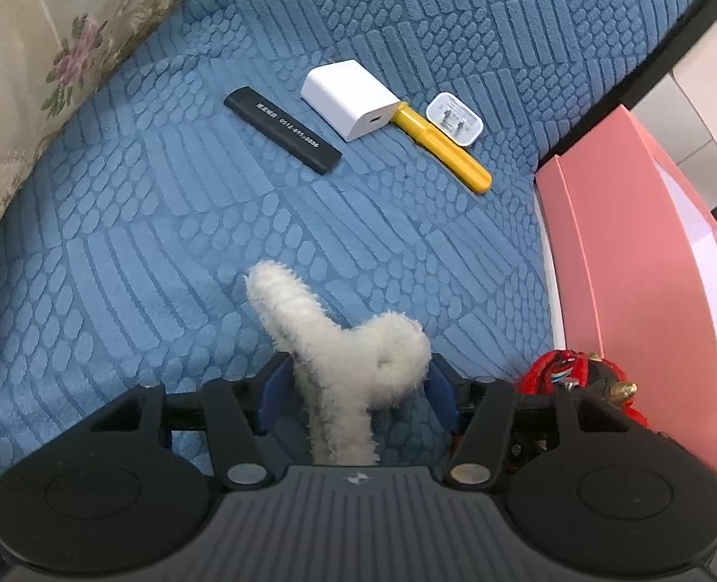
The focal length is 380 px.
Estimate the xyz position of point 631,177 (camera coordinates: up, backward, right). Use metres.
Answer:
(0.087, -0.229, 0.213)

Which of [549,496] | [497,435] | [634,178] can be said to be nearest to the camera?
[549,496]

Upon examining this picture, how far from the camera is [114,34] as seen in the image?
15.9 cm

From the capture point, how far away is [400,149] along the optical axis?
262 millimetres

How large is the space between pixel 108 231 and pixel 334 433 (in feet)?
0.471

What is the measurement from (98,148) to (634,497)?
0.848 feet

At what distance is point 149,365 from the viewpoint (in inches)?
5.75

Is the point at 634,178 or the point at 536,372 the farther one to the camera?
the point at 634,178

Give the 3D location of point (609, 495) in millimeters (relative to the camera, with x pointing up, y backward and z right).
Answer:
(-36, -47, 43)

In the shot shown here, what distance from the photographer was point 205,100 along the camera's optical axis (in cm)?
20.7

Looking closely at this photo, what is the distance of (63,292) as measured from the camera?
13.7cm

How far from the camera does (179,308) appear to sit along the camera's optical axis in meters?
0.161

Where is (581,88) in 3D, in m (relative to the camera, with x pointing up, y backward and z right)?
(0.172, -0.248, 0.192)

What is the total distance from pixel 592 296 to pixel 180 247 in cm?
27.9

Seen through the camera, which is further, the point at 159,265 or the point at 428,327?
the point at 428,327

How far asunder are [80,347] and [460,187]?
0.265m

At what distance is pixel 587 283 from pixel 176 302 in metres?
0.279

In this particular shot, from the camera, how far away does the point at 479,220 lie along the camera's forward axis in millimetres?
267

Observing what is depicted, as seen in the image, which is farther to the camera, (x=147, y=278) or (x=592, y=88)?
(x=592, y=88)

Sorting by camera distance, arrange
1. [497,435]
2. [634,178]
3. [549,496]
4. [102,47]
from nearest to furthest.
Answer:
[549,496] → [497,435] → [102,47] → [634,178]

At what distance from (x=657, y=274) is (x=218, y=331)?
27.1 cm

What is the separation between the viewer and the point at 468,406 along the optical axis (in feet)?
0.343

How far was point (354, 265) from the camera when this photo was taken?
0.689 feet
